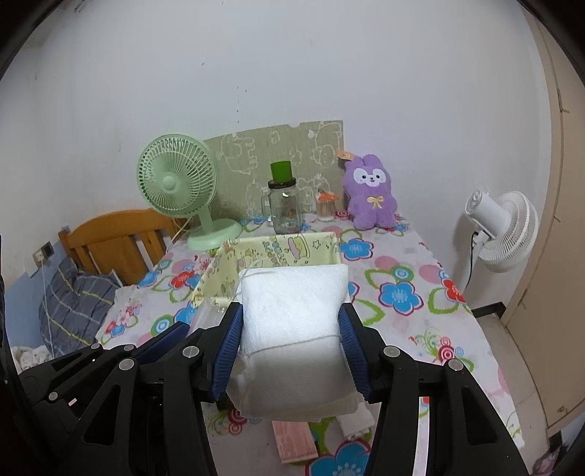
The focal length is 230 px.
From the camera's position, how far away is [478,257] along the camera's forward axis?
562 mm

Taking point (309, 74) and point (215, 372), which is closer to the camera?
point (215, 372)

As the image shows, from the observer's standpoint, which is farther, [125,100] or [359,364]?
[125,100]

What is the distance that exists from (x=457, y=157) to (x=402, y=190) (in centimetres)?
25.0

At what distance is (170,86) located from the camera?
49.4 cm

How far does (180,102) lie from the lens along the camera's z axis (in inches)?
20.79

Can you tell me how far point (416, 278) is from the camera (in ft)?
1.230

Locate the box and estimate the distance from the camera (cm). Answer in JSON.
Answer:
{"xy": [285, 249], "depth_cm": 38.2}

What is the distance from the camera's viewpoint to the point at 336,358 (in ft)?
0.292

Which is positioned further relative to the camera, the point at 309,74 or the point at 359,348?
the point at 309,74

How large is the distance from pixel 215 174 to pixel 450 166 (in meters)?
0.723

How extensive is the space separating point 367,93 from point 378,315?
1.906 feet

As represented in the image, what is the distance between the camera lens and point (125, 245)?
0.779 m

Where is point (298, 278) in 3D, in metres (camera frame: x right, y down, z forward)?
(0.004, 0.014, 0.117)

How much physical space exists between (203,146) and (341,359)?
1.595 feet

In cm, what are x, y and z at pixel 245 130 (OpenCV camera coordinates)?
(-13.4, -35.3, 58.4)

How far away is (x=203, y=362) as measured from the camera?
0.221 feet

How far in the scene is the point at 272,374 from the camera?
8.6cm
